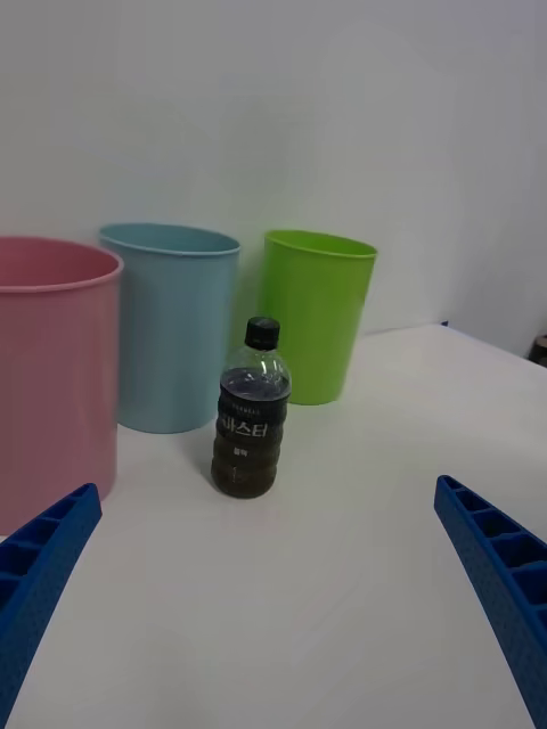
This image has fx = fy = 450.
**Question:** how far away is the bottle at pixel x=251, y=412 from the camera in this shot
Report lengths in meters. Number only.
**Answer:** 0.412

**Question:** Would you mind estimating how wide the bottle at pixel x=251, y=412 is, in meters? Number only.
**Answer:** 0.067

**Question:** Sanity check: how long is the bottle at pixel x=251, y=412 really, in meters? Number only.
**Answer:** 0.184

